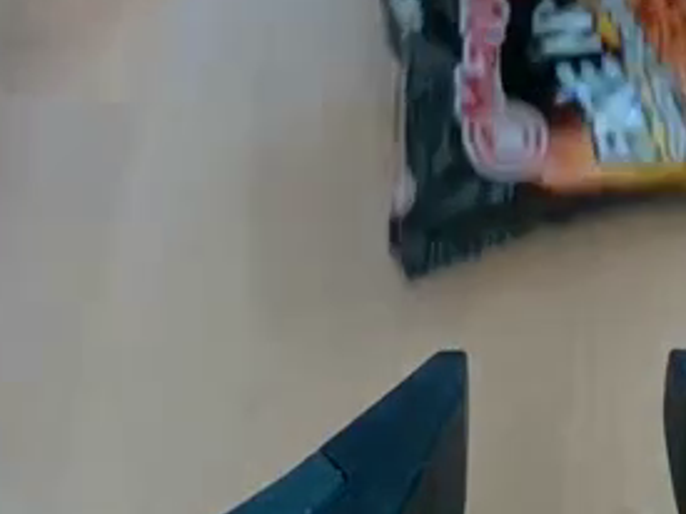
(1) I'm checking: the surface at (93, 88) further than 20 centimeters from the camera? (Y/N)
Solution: Y.
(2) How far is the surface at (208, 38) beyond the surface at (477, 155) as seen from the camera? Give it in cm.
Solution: 6.4
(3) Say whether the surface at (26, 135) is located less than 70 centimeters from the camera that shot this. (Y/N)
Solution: Y.
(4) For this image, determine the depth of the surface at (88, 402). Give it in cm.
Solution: 25.1
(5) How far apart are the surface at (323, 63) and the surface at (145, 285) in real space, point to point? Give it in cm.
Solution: 9.5
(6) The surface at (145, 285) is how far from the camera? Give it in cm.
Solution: 26.2
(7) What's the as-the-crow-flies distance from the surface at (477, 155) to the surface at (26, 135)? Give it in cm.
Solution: 15.0
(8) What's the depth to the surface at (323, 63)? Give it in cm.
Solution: 28.5
